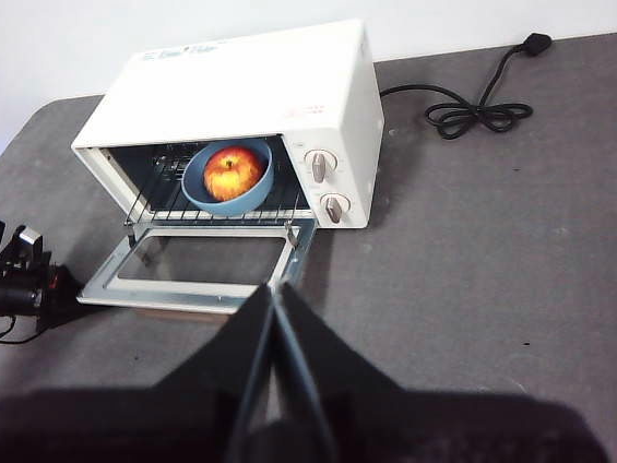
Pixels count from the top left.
Calculate the distance from the blue bowl @ (196, 192) to the apple @ (235, 168). Report lengths in cm. Digits only.
6.9
I'd like the distance from the camera to the apple @ (235, 168). Report lengths in cm. Digits only.
58.7
Exceeds 3.6 cm in width: the apple @ (235, 168)?
yes
What's the z-distance of the blue bowl @ (196, 192) from the camera? Report lengths in cm. Digits only.
62.1
